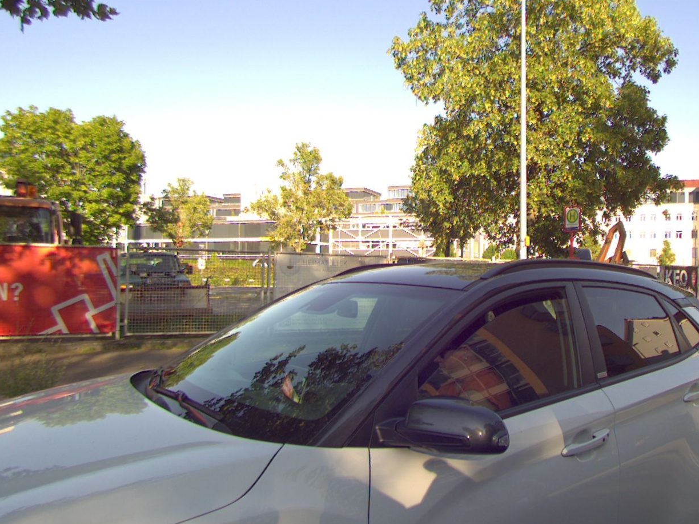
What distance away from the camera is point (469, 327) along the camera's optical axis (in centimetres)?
364

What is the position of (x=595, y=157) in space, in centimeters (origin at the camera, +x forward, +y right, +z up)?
(1767, 792, 323)

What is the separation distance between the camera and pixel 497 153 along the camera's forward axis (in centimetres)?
1605

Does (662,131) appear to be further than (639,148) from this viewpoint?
No

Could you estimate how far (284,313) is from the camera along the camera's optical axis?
250cm

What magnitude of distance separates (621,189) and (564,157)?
3.32 metres

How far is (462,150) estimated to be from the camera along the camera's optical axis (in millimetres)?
16066

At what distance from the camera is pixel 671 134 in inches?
574

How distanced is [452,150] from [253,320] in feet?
48.9

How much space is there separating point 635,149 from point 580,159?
2.32 m

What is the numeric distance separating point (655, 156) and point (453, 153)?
691 centimetres

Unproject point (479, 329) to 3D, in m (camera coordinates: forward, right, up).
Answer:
(3.63, 0.86, -0.42)

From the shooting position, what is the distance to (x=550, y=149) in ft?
51.3

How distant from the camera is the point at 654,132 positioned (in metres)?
14.7

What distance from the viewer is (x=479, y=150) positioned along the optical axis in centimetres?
1609

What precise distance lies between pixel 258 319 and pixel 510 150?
15296 mm

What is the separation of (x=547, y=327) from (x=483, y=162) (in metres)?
16.2

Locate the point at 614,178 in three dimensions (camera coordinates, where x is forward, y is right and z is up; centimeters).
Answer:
(1722, 834, 252)

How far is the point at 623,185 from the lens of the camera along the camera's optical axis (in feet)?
58.2
